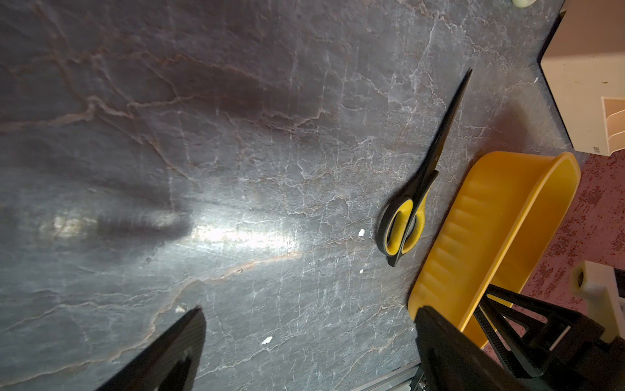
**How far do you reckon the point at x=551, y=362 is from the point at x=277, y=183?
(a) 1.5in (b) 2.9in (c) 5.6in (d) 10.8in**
(d)

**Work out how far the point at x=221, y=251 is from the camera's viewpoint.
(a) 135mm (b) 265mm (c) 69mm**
(a)

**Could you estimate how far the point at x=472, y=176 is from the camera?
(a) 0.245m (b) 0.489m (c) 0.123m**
(a)

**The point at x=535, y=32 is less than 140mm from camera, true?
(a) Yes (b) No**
(b)

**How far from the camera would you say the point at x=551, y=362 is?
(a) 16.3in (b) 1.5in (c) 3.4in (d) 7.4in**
(d)

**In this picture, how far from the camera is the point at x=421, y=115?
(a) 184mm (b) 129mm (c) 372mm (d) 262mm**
(a)

